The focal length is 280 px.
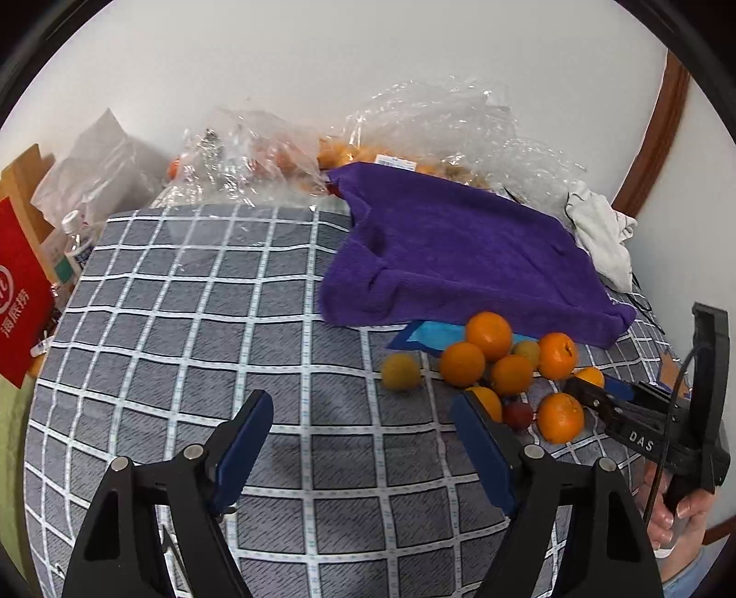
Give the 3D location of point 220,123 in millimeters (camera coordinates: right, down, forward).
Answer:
(-176, -242, 254)

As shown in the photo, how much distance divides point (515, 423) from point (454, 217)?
261 mm

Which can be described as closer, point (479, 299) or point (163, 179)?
point (479, 299)

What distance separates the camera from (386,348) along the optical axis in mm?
202

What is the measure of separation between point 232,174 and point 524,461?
1.105ft

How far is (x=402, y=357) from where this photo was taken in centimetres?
17.9

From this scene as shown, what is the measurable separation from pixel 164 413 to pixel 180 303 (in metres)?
0.091

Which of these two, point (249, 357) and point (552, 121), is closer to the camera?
point (249, 357)

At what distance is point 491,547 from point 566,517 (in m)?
0.076

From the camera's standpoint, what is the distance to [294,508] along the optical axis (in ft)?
0.410

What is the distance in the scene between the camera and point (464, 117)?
0.355 m

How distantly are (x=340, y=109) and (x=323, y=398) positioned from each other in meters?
0.432

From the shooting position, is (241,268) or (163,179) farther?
(163,179)

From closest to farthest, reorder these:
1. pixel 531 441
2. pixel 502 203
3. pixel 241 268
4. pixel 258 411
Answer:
pixel 258 411 < pixel 531 441 < pixel 241 268 < pixel 502 203

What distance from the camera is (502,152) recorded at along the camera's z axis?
375 mm

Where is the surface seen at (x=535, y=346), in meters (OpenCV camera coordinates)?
(0.142, 0.022, 0.203)

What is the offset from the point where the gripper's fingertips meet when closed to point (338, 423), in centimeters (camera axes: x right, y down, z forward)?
(-1.4, 2.7, 2.9)

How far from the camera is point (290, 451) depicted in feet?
0.477

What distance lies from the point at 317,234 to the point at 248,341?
0.412 feet

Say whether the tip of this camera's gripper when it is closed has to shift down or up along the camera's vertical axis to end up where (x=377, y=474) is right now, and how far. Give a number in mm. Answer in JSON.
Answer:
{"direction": "down", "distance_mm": 54}

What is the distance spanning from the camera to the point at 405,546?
0.385 ft

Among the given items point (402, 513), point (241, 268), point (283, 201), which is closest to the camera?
point (402, 513)

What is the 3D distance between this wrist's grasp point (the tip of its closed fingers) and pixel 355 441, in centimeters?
4.5

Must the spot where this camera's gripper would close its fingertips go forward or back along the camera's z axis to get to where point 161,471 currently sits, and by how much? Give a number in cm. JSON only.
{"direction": "back", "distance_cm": 7.5}

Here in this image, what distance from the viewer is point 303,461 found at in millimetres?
143

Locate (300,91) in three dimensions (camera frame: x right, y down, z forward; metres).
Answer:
(-0.100, -0.363, 0.334)

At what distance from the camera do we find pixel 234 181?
0.258m
